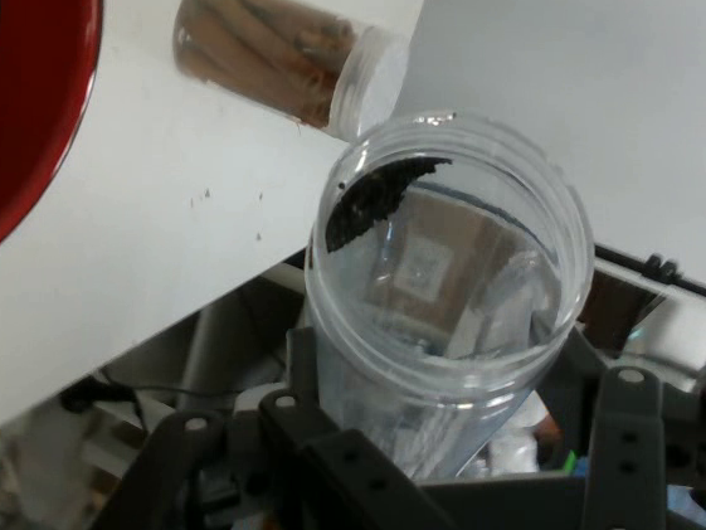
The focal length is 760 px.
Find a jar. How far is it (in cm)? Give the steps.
Position in the image: (326, 69)
Edge pixels: (177, 19), (396, 96)
Span in pixels = √((396 − 177)² + (96 − 19)²) = 232 px
Physical span ≈ 13.0 cm
Depth = focal length × physical span ÷ span in pixels = 760 × 13.0 ÷ 232 = 42.6 cm
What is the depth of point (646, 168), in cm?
107.5
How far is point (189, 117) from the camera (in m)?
0.479
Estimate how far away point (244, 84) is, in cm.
42.2
